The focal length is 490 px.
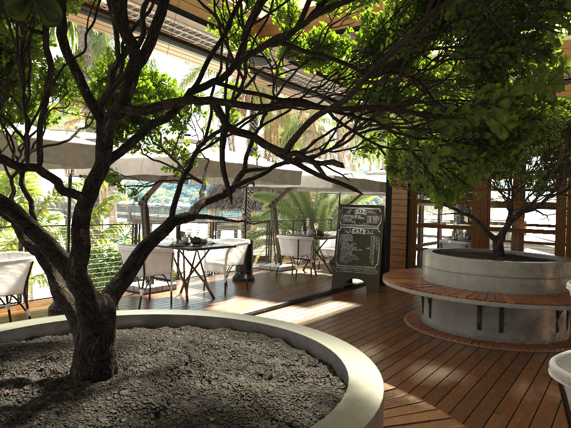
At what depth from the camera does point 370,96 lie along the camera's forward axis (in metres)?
2.14

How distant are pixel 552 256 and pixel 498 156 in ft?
17.6

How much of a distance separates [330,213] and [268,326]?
1445cm

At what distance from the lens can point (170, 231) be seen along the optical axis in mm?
1781

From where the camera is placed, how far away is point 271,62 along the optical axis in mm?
5626

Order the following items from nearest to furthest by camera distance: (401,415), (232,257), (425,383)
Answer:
(401,415) → (425,383) → (232,257)

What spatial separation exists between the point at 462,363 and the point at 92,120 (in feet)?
12.3

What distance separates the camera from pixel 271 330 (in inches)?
85.1

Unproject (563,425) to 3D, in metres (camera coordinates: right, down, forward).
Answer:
(1.80, 1.43, 3.20)

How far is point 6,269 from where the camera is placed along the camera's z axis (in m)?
4.71

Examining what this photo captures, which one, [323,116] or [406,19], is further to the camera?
[323,116]

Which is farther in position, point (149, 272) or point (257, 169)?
point (149, 272)

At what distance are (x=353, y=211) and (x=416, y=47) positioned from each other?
658cm

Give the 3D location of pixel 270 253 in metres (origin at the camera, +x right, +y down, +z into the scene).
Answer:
(-0.32, 1.07, 10.69)

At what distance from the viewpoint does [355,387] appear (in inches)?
57.6

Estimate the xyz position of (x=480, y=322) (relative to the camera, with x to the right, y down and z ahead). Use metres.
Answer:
(2.03, 1.23, 5.15)

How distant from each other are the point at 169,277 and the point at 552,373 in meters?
5.32

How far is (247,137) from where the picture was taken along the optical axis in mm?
813

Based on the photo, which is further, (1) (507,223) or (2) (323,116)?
(2) (323,116)

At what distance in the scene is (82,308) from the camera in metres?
1.44

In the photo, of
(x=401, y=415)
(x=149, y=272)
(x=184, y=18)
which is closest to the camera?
(x=401, y=415)

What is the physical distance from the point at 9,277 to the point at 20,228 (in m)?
3.82

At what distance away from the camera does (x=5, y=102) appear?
233cm
